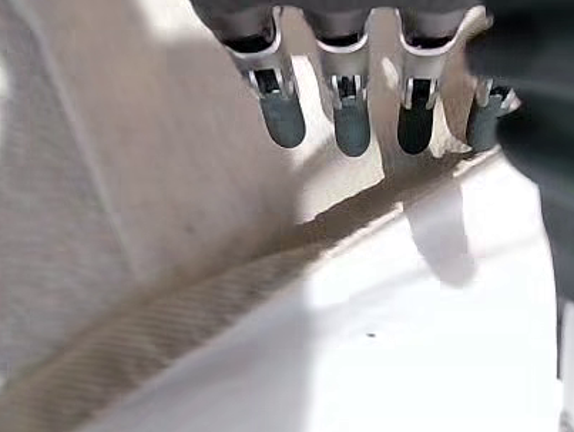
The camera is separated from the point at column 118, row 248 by 22.4 centimetres.
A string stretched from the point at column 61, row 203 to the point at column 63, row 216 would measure 0.6 centimetres.
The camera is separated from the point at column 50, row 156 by 23.5 centimetres.
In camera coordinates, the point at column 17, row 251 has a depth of 22.5 centimetres.
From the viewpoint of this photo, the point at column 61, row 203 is 23.0 centimetres away.
